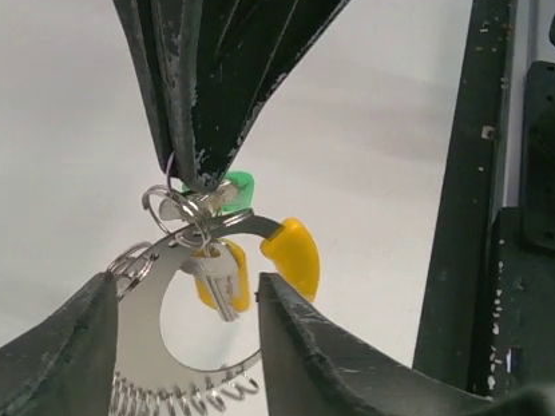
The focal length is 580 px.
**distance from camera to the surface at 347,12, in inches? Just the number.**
22.3

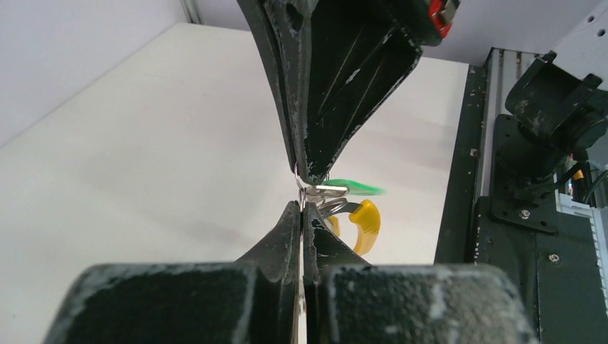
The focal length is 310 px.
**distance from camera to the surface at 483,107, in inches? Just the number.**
20.2

